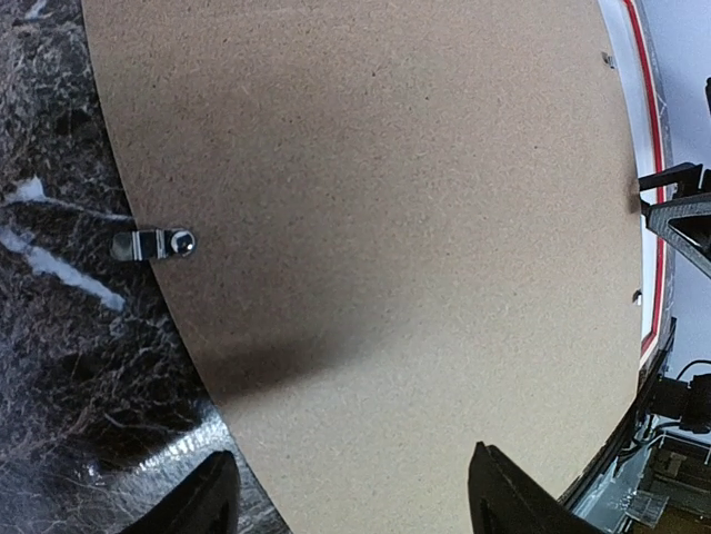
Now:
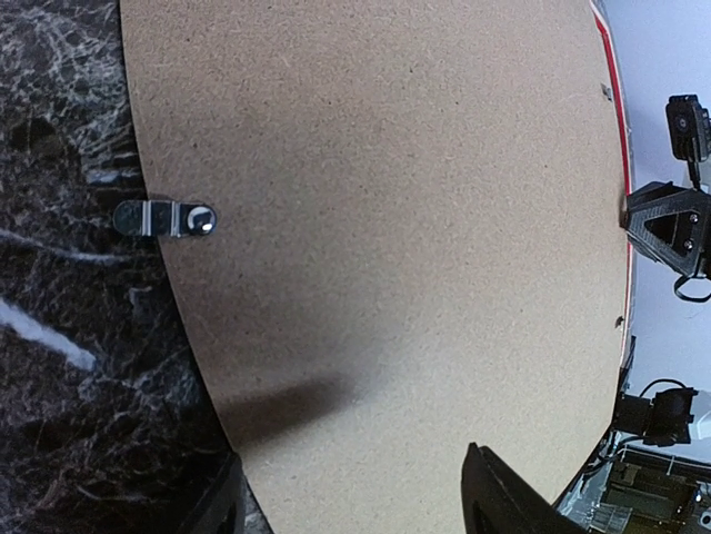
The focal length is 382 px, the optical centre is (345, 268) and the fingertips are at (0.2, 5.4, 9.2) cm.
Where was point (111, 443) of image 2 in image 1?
[135, 375]
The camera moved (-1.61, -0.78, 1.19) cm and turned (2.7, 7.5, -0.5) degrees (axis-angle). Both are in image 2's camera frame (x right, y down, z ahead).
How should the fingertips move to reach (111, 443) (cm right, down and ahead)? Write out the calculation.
In image 1: (135, 375)
Lens distortion: too large to triangulate
Depth by eye ≈ 7.4 cm
Right of the camera ≈ -5.7 cm
Down from the camera ≈ 4.2 cm
Offset = (right, down, depth) − fingertips = (-5.7, 4.2, 7.4) − (0.2, 5.4, 9.2) = (-5.9, -1.2, -1.8) cm
Between the fingers? no
